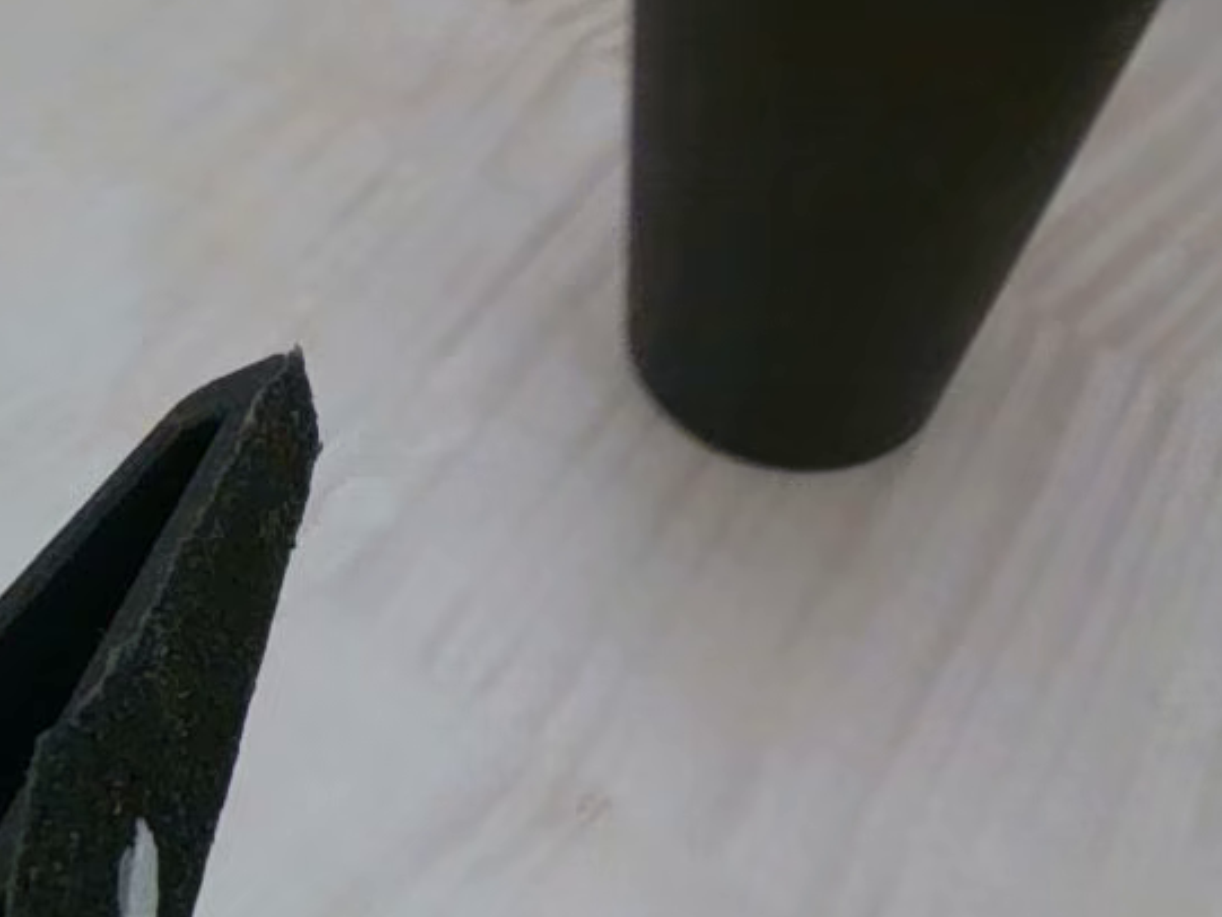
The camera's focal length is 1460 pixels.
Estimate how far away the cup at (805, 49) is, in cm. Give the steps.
Actual size ≈ 6.7 cm
Edges: (632, 45), (1125, 57)
Size in pixels = sqrt((1125 - 632)^2 + (57 - 45)^2) = 493 px
Distance from the camera = focal length * actual size / size in pixels = 1460 * 6.7 / 493 = 19.8 cm
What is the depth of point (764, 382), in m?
0.24
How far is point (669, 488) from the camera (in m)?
0.26
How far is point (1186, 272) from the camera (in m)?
0.32
